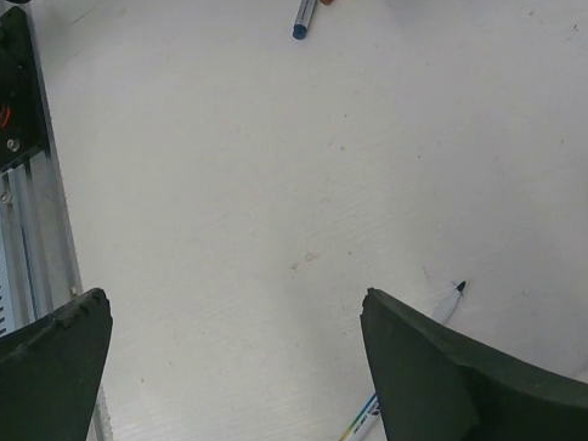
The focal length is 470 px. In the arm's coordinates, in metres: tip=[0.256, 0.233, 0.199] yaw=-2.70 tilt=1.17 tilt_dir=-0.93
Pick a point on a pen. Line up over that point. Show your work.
Pen: at (303, 21)
Spot straight below the gripper: (358, 330)
Gap right in the picture ≈ -0.026 m
Gap up in the picture ≈ 0.237 m
Picture right, in the arm's axes = (cos(yaw), sin(yaw)) = (cos(-2.70), sin(-2.70)) = (-0.904, -0.427)
Picture up, in the arm's axes = (-sin(yaw), cos(yaw)) = (0.427, -0.904)
Move = gap right × picture right + gap up × picture up = -0.026 × (-0.904, -0.427) + 0.237 × (0.427, -0.904) = (0.125, -0.203) m
New position = tip + move = (0.256, 0.233) + (0.125, -0.203) = (0.381, 0.030) m
Length of the move = √(0.125² + (-0.203)²) = 0.238 m
Lined up to begin with (within 0.02 m)? 0.238 ≥ 0.02, so no
